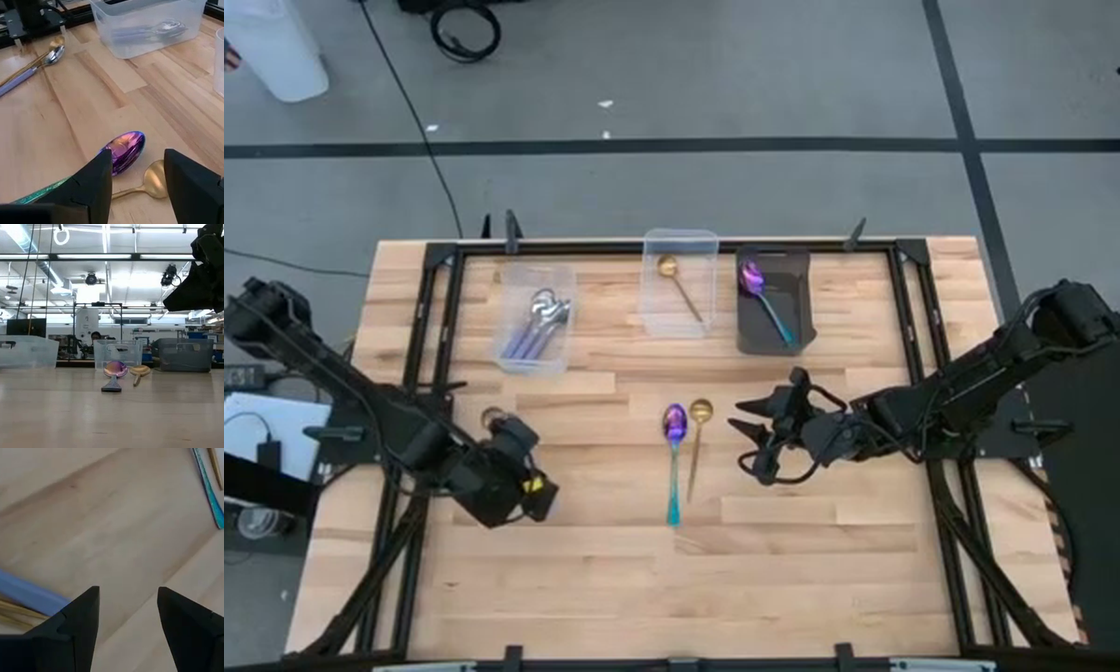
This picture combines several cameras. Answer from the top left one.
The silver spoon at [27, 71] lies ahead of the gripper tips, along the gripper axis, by 32.1 cm.
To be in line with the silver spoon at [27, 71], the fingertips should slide 18.0 cm left.
